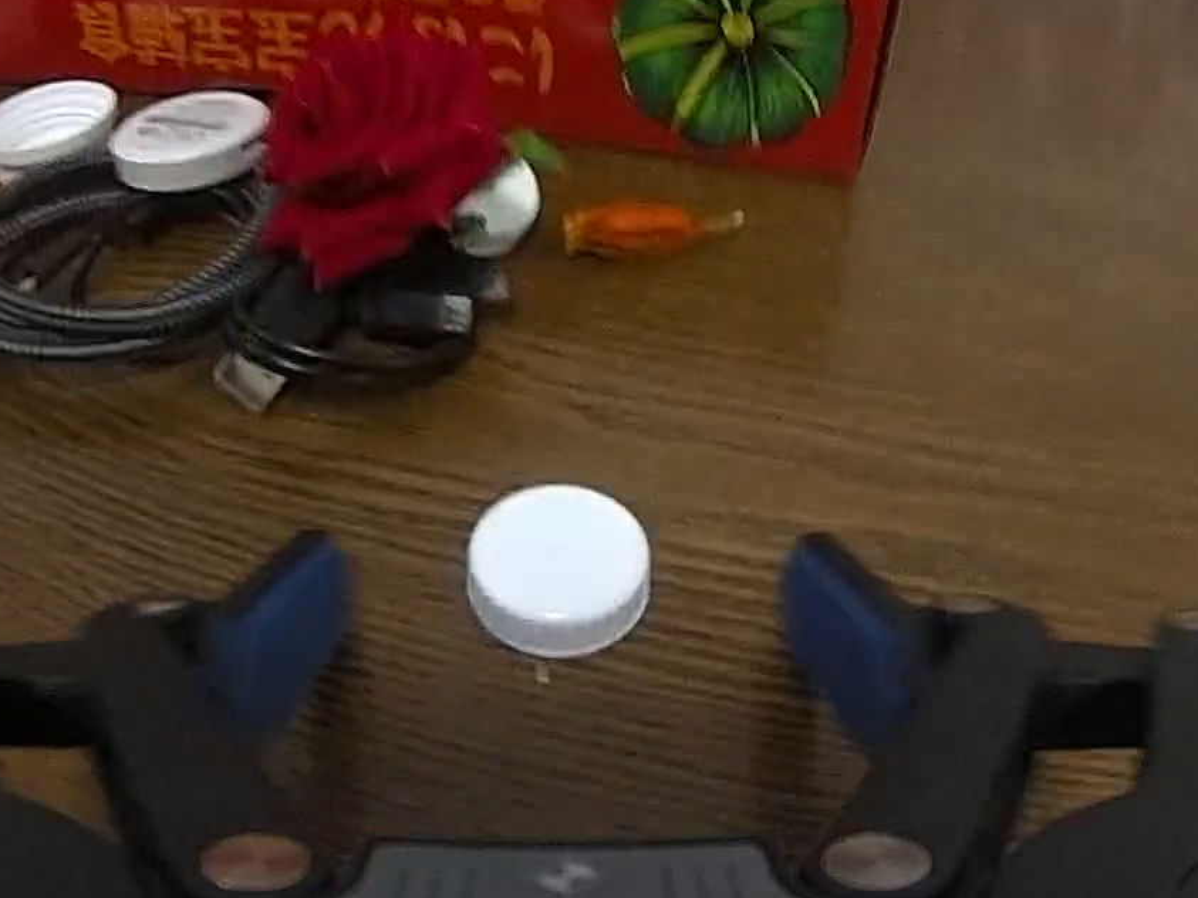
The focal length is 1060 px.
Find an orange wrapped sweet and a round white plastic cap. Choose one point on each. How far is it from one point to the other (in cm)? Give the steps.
Orange wrapped sweet: pixel (651, 226), depth ≈ 24.1 cm
Round white plastic cap: pixel (559, 567), depth ≈ 16.3 cm
Gap in the image plane ≈ 6.2 cm
Depth gap = 24.1 - 16.3 = 7.8 cm
Distance = √(gap in the image plane² + depth gap²) = √(6.2² + 7.8²) = 10.0 cm
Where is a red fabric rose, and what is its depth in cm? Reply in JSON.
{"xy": [385, 159], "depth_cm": 19.9}
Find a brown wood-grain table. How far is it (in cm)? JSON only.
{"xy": [1139, 358], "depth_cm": 22.2}
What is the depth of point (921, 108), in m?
0.32
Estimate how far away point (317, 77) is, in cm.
21.1
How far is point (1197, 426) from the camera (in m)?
0.20
